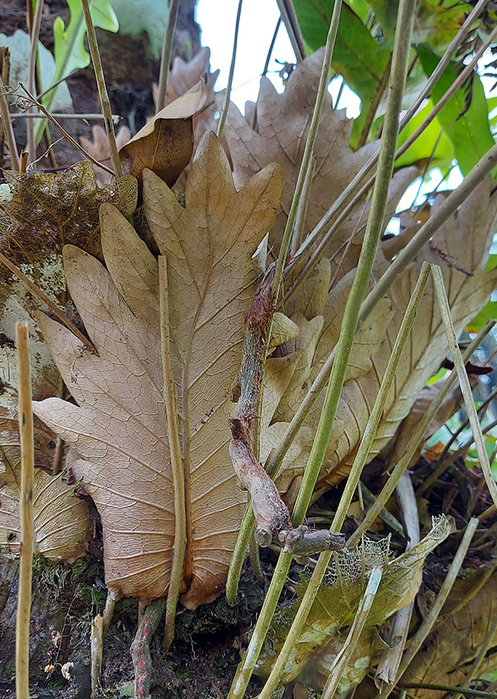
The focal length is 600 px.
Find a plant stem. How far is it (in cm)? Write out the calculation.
Pixel: (174, 460)
Endpoints: (161, 255), (168, 649)
Size in pixels = √((168 − 161)² + (649 − 255)²) = 394 px
True size ≈ 28.3 cm
Distance from the camera = focal length × true size ÷ size in pixels = 600 × 28.3 ÷ 394 = 43.1 cm
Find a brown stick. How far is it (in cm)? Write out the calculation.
Pixel: (245, 450)
Endpoints: (265, 276), (286, 551)
Size in pixels = √((286 − 265)² + (551 − 276)²) = 276 px
True size ≈ 14.7 cm
Distance from the camera = focal length × true size ÷ size in pixels = 600 × 14.7 ÷ 276 = 32.0 cm
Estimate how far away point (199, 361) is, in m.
0.46
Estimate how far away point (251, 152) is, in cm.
56.5
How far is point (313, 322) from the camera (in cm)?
49.9
